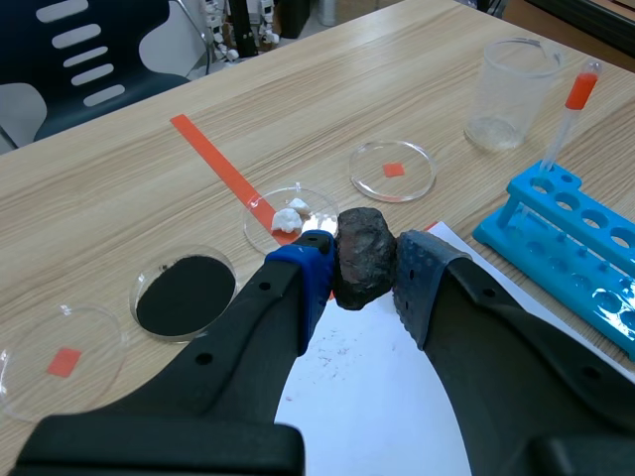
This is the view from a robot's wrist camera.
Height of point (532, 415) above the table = 0.199 m
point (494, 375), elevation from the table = 0.191 m
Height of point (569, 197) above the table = 0.069 m
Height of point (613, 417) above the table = 0.217 m
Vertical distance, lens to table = 0.284 m
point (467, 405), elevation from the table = 0.173 m
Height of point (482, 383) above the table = 0.185 m
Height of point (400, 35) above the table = 0.000 m
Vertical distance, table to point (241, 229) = 0.000 m
